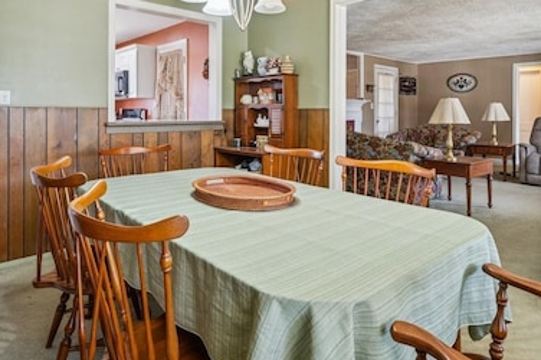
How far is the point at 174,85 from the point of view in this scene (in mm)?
5535

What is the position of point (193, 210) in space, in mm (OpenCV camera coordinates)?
(-307, 114, 1594)

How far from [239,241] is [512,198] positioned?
5223 millimetres

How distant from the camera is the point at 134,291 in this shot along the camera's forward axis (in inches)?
80.8

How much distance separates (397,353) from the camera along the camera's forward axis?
1.00 m

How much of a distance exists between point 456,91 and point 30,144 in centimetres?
838

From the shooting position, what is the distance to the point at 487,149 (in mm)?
7126

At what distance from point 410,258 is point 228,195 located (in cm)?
89

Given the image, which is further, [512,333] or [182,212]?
[512,333]

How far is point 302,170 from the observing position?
2699mm

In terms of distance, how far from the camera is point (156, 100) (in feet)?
19.7

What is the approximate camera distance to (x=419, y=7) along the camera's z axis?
4553mm

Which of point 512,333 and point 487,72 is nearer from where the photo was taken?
point 512,333

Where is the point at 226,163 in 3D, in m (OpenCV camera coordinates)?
(-0.46, -0.19, 4.14)

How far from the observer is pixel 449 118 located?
4514 mm

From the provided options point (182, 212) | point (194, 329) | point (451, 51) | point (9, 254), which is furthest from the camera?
point (451, 51)

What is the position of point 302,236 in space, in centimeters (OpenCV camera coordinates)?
(10, 17, 132)

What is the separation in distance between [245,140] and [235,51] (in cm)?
95

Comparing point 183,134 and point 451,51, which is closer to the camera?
point 183,134

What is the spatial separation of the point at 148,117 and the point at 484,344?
537 centimetres

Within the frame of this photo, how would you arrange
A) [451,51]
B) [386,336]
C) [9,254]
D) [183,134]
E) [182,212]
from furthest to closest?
[451,51], [183,134], [9,254], [182,212], [386,336]

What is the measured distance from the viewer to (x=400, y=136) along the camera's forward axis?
7092 millimetres

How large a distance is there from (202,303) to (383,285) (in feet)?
1.56
